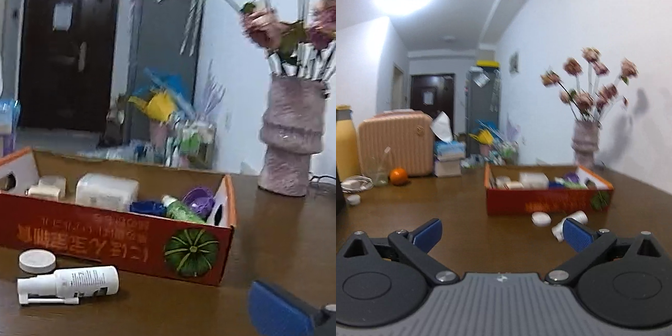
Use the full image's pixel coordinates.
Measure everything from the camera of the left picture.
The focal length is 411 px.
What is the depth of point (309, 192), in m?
0.823
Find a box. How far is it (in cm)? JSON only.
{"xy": [97, 237], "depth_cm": 44.2}
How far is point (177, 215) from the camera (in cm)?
56.1
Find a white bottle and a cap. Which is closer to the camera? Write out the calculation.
White bottle: pixel (69, 284), depth ≈ 37.4 cm
Cap: pixel (36, 261), depth ≈ 43.1 cm
Compare the depths: 37.4 < 43.1
Closer to the camera: white bottle
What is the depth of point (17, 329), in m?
0.332
